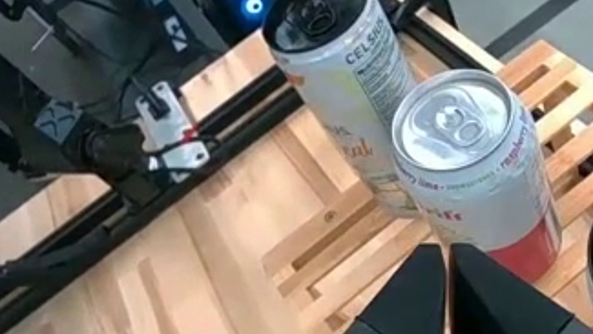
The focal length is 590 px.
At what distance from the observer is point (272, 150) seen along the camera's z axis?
71.8 centimetres

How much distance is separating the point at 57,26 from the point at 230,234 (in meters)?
2.318

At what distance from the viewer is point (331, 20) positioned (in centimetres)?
27.2

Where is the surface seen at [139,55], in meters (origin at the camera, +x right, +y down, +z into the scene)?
(-0.555, -0.406, 2.282)

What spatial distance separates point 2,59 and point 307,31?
0.426 meters

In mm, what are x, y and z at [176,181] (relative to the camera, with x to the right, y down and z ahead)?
(-137, 17, 732)

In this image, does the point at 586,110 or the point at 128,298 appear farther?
the point at 128,298

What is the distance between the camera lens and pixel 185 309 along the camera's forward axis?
2.121 feet

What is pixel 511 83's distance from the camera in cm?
40.1

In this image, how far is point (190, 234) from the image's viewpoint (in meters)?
0.705

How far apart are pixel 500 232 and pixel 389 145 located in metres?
0.078

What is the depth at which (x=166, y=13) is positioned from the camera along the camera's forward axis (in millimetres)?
2112

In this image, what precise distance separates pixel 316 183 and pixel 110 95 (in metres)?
1.781

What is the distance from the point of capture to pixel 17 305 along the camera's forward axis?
0.745 m

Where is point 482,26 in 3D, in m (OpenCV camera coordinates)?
(0.595, -0.450, 1.825)

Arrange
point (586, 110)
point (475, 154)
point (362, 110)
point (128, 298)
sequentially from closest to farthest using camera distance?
point (475, 154) < point (362, 110) < point (586, 110) < point (128, 298)

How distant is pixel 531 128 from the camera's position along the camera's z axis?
0.801 feet

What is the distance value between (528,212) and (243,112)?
540 mm

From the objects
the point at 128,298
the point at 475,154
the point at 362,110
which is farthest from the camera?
the point at 128,298

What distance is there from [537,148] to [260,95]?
543 mm

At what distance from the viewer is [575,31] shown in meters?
1.636

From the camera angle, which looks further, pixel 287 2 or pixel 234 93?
pixel 234 93

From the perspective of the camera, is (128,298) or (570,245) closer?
(570,245)
